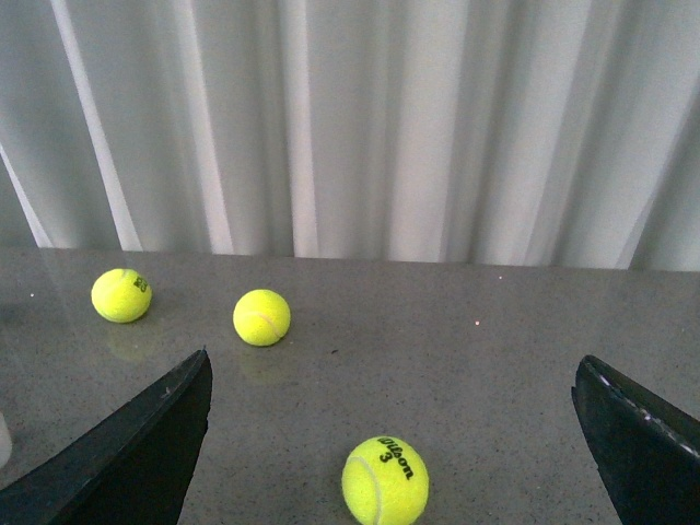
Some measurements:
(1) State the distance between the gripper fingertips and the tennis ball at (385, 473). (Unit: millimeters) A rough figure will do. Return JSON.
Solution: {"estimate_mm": 253}
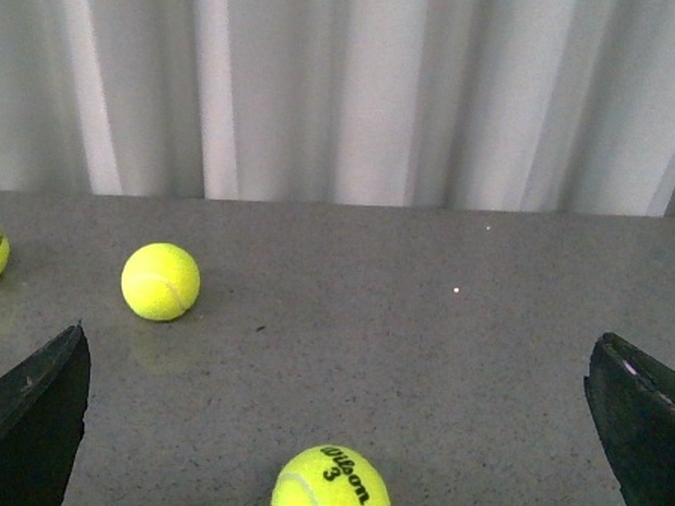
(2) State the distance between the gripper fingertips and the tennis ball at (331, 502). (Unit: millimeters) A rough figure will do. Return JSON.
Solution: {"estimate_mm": 252}
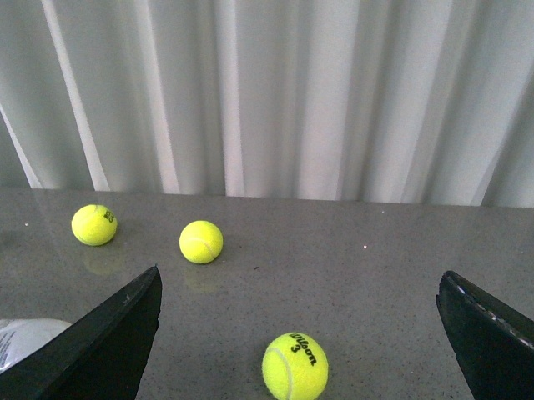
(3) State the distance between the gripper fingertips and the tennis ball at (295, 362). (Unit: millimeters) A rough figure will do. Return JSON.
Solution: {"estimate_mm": 254}
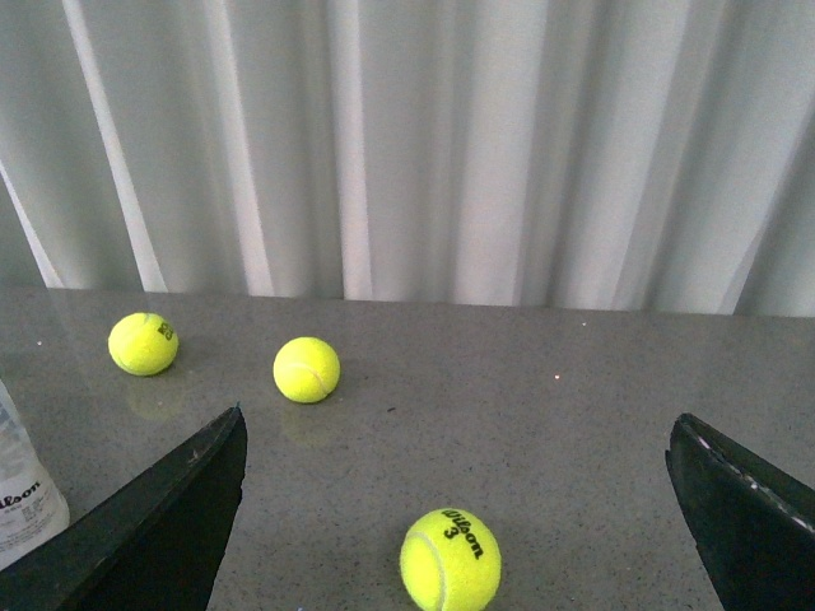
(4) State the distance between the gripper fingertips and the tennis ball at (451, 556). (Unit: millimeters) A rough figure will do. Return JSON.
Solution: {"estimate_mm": 252}
